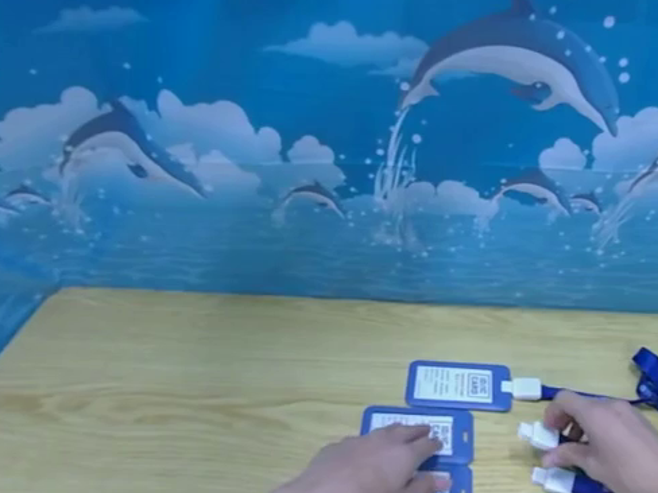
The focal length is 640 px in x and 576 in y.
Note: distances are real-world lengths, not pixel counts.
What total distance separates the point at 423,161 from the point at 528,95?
0.123 meters

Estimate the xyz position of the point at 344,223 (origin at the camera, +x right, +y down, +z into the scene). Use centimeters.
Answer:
(1.8, -2.7, 70.1)

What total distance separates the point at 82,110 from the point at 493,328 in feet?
1.640

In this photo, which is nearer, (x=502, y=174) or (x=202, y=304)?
(x=502, y=174)

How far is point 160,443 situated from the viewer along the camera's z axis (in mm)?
641

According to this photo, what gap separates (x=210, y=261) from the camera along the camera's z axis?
788 mm

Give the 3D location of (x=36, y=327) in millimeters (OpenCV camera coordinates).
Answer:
(-329, 103, 799)

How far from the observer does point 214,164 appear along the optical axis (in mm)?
663

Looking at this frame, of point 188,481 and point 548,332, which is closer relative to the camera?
point 188,481

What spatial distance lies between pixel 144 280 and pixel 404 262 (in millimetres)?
328

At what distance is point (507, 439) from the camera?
0.605m

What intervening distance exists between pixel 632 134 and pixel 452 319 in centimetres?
32.1

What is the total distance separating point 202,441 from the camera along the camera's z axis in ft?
2.085

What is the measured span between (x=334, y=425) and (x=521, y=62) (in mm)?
419

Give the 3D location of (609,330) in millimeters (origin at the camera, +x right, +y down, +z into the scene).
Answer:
(338, 113, 730)

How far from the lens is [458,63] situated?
544 millimetres

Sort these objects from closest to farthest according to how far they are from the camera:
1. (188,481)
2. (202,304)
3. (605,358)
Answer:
(188,481) < (605,358) < (202,304)

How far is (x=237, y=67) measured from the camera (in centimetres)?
58.7

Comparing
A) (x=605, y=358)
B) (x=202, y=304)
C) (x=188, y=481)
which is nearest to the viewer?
(x=188, y=481)

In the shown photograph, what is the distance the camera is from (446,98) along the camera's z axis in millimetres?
568

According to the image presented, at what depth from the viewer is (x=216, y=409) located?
26.32 inches

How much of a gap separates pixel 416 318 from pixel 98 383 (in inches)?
13.77
